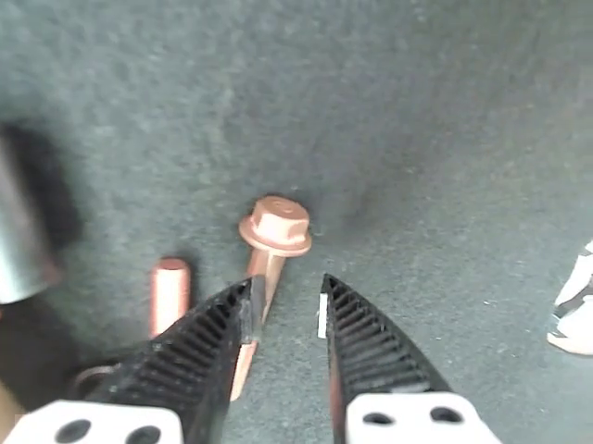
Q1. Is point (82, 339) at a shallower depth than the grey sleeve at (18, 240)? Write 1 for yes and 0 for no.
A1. 0

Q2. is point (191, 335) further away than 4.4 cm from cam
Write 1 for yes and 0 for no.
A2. 1

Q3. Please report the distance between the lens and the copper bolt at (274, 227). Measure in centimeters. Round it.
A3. The camera is 13 cm from the copper bolt at (274, 227).

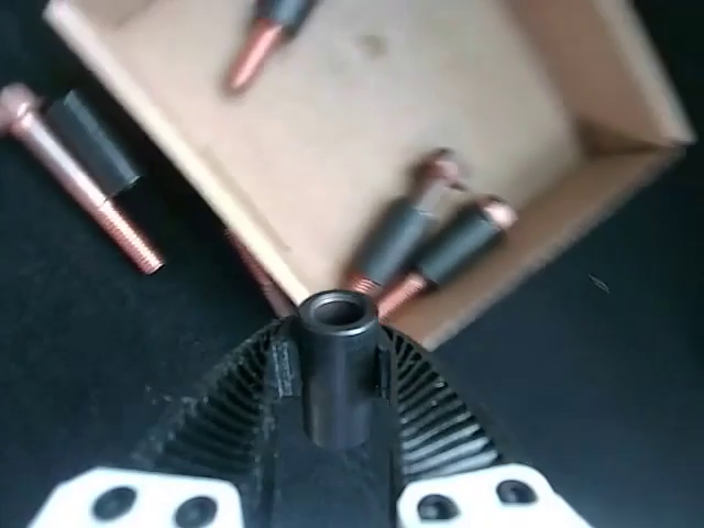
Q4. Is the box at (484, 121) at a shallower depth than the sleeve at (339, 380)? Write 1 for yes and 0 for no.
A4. 0

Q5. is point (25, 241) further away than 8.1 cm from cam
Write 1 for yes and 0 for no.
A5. 1

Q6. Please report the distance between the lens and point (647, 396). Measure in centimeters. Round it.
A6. The camera is 28 cm from point (647, 396).

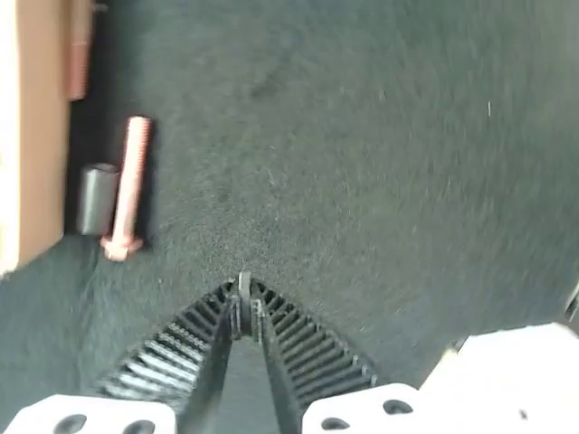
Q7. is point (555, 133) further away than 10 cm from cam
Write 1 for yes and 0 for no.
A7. 1

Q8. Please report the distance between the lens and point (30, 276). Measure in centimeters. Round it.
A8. The camera is 24 cm from point (30, 276).

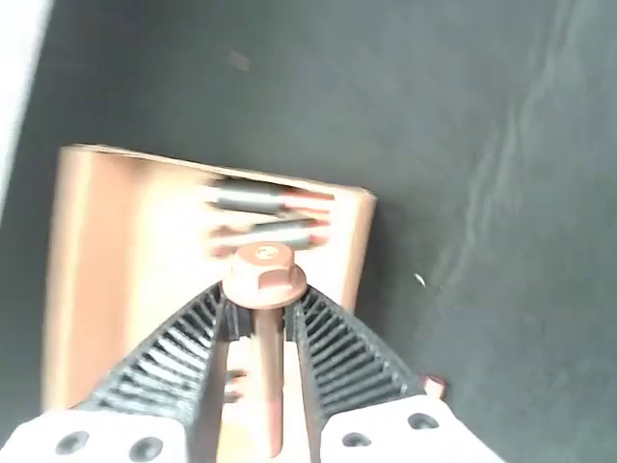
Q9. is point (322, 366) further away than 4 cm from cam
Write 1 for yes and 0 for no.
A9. 1

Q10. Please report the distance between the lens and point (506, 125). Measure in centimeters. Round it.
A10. The camera is 20 cm from point (506, 125).

